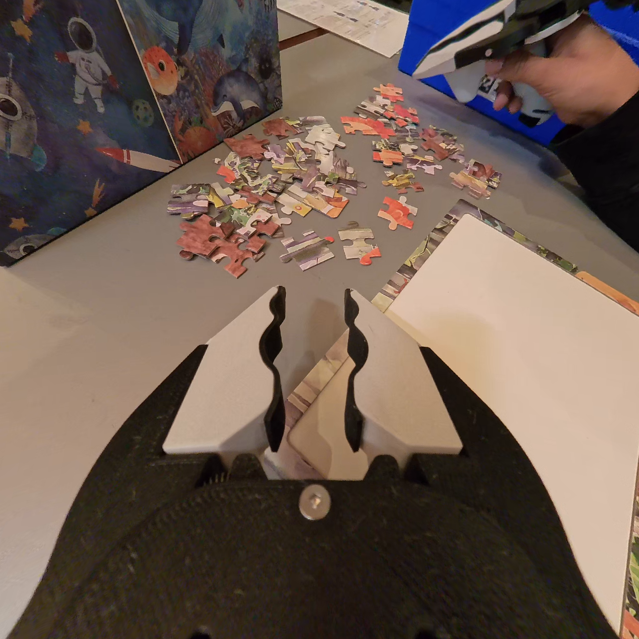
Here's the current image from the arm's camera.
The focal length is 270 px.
Q: Let me know the depth of the spot at pixel column 277, row 282. Use cm. Return JSON.
A: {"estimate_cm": 20.1}
Q: The spot at pixel column 554, row 241 or the spot at pixel column 597, row 411, which one's closer? Return JSON.
A: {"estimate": "spot at pixel column 597, row 411"}
Q: Between the spot at pixel column 597, row 411 and the spot at pixel column 371, row 26, how far is it? Use cm. Return JSON.
A: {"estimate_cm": 65.1}
Q: How far does the camera sit from the spot at pixel column 371, row 26? Use cm. Return JSON.
A: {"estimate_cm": 46.9}
Q: i need the depth for the spot at pixel column 566, row 529
Use cm. Return JSON.
A: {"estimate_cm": 15.1}
Q: I'm trying to tell which is farther from the camera, the spot at pixel column 464, row 396 or the spot at pixel column 57, row 321. Return JSON.
A: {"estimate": "spot at pixel column 57, row 321"}
